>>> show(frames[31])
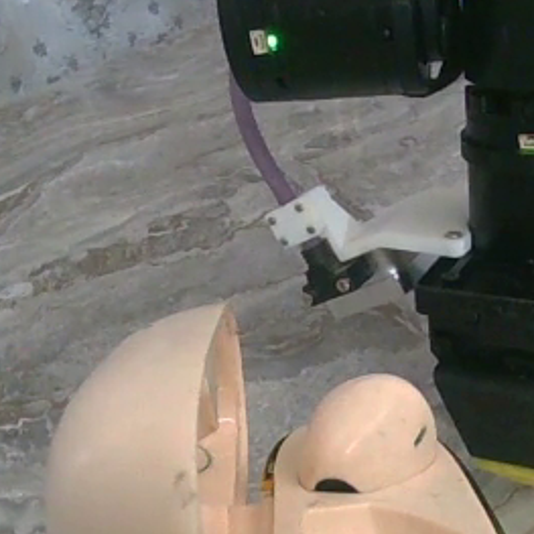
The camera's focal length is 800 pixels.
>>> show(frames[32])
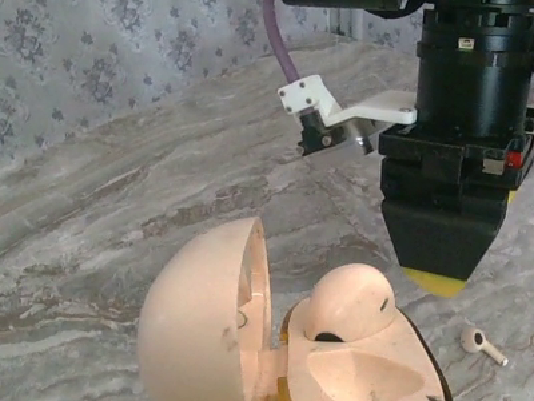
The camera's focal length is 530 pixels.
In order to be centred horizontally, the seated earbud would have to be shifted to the left.
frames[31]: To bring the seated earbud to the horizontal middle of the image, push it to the left.
